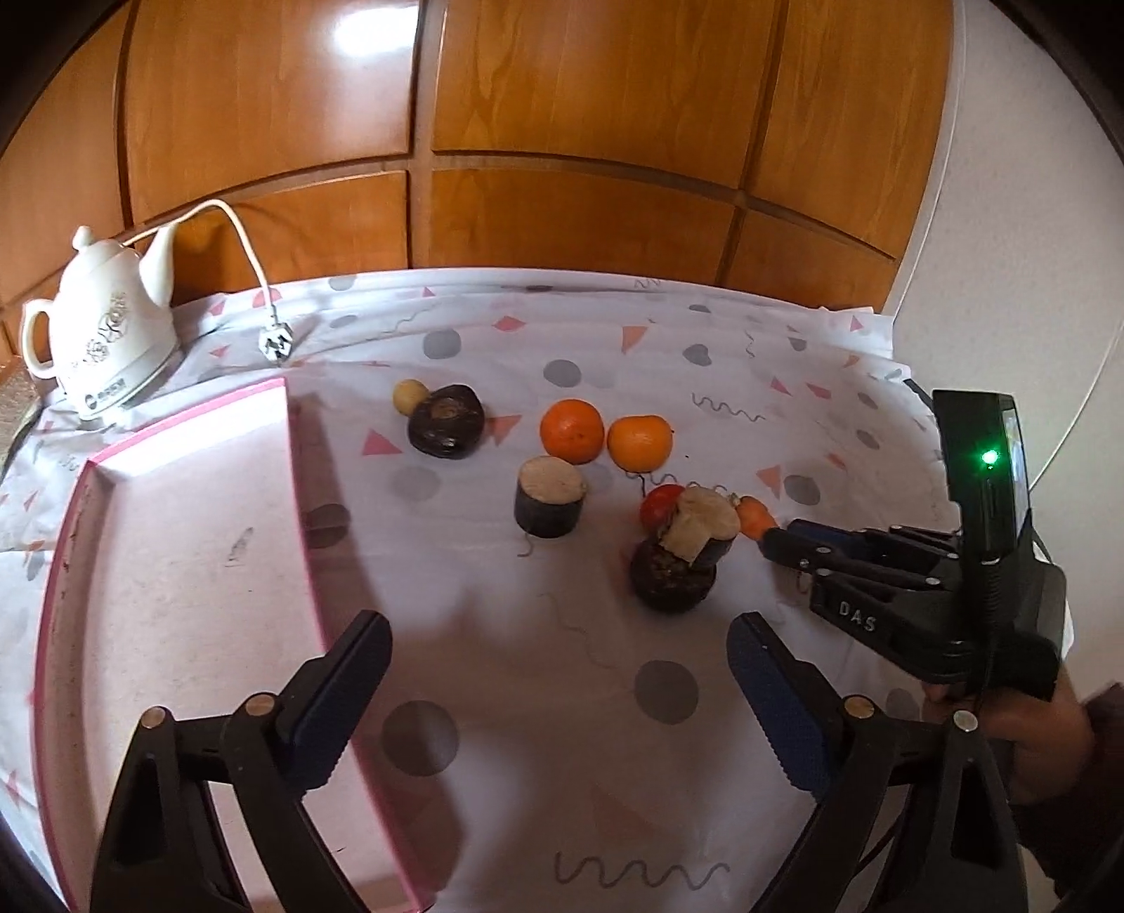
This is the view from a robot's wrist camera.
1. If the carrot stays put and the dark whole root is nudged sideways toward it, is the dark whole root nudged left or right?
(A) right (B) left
(A) right
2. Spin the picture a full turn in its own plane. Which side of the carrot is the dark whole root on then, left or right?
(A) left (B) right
(A) left
